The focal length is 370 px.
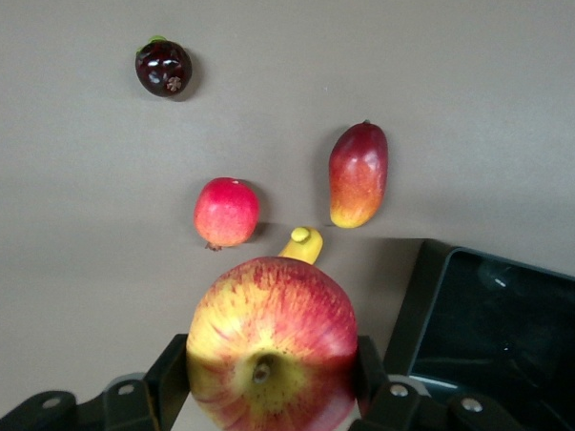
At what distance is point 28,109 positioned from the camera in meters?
0.468

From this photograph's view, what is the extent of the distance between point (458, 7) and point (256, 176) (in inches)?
12.09

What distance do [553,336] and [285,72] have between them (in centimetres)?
48.4

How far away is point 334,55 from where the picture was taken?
440 mm

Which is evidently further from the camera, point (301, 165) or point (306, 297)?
point (301, 165)

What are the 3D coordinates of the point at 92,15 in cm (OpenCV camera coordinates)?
(-23.4, -23.9, 45.0)

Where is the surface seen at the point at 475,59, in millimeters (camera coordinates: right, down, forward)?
(222, -184, 431)

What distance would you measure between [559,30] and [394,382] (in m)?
0.496

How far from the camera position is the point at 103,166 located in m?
0.473

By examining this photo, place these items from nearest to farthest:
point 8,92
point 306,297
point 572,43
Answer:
point 306,297
point 572,43
point 8,92

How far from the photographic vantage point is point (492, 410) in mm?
98

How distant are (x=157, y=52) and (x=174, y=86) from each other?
0.037m

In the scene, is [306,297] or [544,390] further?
[544,390]

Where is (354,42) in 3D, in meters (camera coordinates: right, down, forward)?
(0.079, -0.204, 0.437)

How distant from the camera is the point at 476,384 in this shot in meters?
0.485

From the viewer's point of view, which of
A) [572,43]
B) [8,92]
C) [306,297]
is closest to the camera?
[306,297]

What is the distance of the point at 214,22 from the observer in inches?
17.43

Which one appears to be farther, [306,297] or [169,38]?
[169,38]

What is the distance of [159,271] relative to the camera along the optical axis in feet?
1.600

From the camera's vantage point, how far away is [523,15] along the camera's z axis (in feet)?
1.384

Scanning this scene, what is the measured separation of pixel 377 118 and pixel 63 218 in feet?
1.378

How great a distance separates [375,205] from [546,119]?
238mm

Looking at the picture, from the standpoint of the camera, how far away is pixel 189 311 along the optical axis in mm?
493
